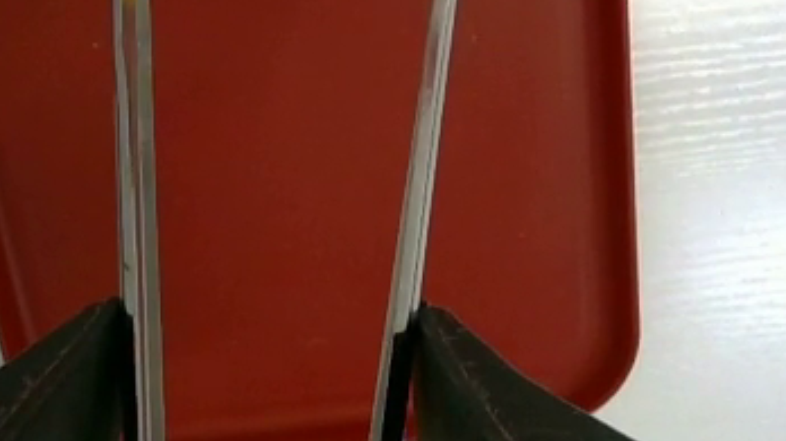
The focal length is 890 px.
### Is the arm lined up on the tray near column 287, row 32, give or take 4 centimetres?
no

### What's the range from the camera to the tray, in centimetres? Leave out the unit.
28.3

